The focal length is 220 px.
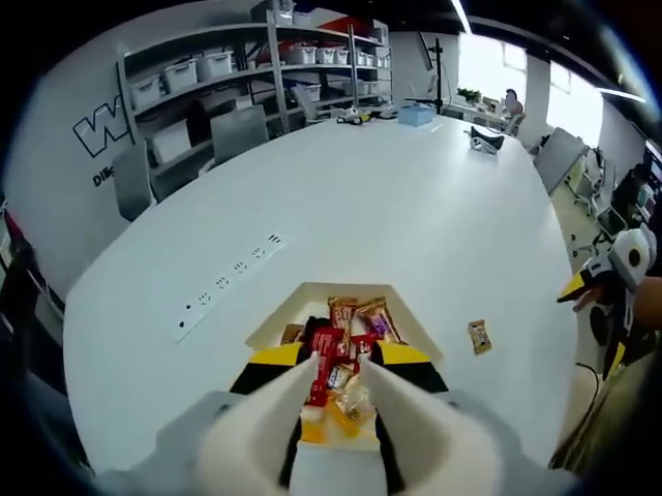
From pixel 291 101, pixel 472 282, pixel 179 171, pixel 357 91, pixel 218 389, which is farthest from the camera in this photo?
pixel 357 91

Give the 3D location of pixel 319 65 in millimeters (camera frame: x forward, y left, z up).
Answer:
(1962, 206, 2205)

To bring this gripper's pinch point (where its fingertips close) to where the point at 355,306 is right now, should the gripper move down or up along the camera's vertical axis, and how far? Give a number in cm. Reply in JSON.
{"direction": "down", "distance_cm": 2.3}

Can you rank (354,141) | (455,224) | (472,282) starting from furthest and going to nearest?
(354,141)
(455,224)
(472,282)

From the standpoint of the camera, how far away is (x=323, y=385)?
18.3cm

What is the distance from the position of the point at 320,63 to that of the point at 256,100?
37.10 inches

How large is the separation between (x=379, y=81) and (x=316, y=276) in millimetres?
4366

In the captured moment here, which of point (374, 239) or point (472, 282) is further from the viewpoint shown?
point (374, 239)

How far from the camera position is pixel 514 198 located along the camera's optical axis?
0.453 m

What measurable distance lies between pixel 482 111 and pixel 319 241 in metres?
3.182

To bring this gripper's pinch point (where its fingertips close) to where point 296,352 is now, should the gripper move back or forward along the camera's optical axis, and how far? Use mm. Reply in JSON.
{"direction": "back", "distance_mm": 28}

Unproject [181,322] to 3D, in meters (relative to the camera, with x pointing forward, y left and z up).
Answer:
(0.267, 0.245, -0.120)

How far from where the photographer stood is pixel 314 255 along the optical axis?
1.162 feet

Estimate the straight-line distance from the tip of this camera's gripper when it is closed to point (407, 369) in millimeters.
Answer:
59

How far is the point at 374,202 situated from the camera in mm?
457

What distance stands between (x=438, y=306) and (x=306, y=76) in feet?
10.856

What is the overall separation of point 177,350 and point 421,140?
3.345ft

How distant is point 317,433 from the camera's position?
0.149 m

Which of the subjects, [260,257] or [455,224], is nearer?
[260,257]

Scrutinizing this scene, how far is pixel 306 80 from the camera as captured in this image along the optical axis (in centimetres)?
240.7

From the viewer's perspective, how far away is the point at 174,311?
0.927 ft

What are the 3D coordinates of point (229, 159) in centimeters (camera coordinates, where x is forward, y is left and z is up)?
(145.9, 83.3, 68.4)

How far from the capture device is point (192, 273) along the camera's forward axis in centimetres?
34.3

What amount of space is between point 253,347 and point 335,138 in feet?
2.732

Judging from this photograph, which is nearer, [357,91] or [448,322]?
[448,322]

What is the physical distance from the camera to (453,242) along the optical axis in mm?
351

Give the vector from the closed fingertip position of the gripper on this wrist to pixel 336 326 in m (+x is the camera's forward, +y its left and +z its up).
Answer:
(0.117, -0.003, -0.041)
